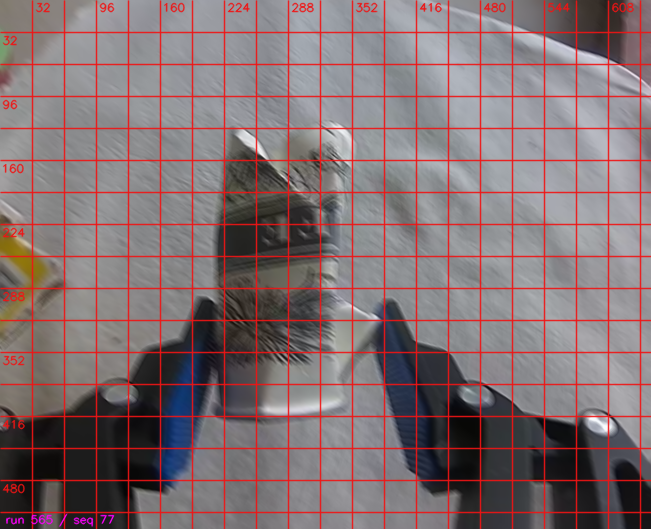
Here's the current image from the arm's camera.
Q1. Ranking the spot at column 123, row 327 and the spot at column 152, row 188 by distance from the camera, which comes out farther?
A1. The spot at column 152, row 188

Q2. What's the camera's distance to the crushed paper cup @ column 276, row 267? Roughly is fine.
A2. 10 centimetres

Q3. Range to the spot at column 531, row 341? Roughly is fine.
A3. 21 centimetres

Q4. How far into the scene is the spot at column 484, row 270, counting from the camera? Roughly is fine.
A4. 23 centimetres

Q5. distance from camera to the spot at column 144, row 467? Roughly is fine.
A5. 7 centimetres

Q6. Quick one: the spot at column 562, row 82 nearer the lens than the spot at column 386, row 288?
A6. No

